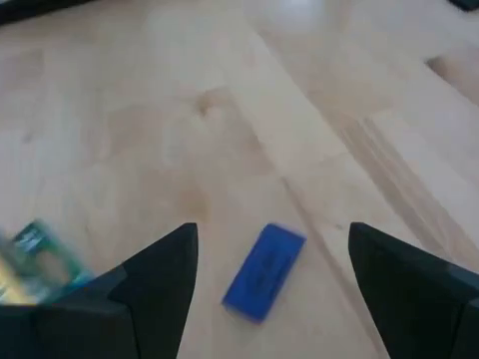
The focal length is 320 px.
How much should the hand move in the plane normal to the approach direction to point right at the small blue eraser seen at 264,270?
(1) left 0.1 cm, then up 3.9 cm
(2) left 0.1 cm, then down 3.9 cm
(2) left 0.1 cm, then down 3.9 cm
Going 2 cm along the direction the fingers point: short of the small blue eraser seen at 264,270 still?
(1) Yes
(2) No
(1) Yes
